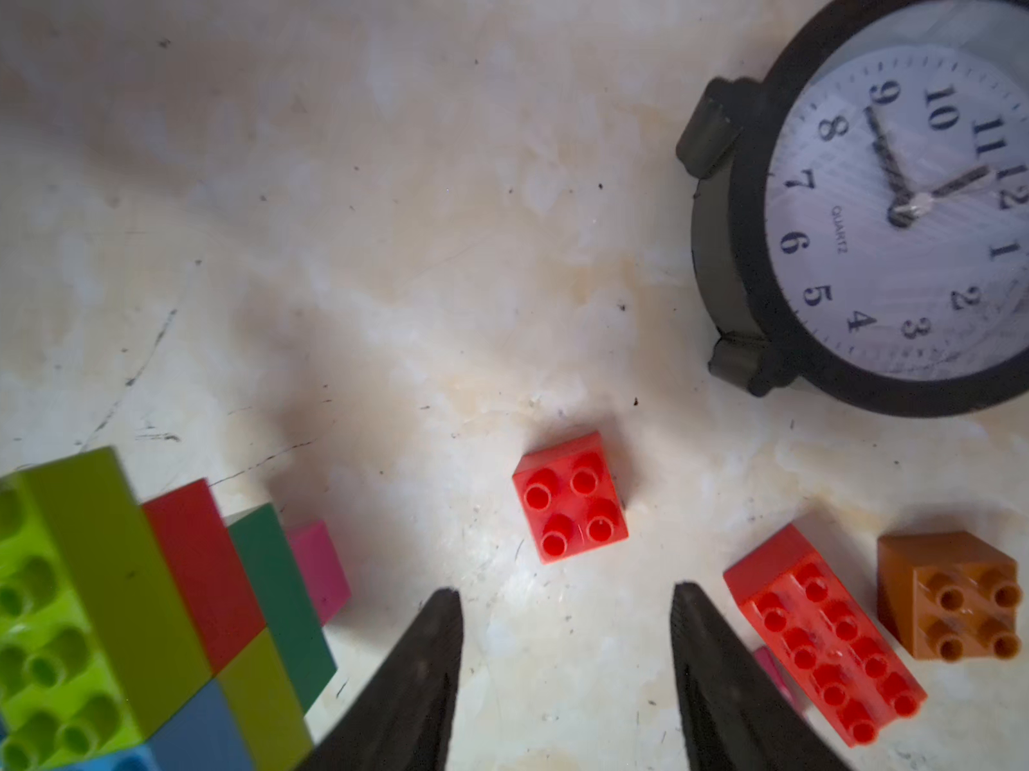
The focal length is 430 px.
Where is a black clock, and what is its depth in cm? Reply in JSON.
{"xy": [941, 200], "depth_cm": 11.9}
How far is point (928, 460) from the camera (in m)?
0.155
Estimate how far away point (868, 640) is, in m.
0.144
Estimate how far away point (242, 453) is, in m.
0.173
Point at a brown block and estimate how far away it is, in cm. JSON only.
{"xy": [948, 595], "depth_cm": 14.0}
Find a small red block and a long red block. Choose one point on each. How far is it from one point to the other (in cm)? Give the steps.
Small red block: pixel (570, 496), depth ≈ 14.6 cm
Long red block: pixel (821, 635), depth ≈ 14.4 cm
Offset in the image plane ≈ 9.4 cm
Depth offset = 14.6 - 14.4 = 0.2 cm
Distance = √(offset in the image plane² + depth offset²) = √(9.4² + 0.2²) = 9.4 cm
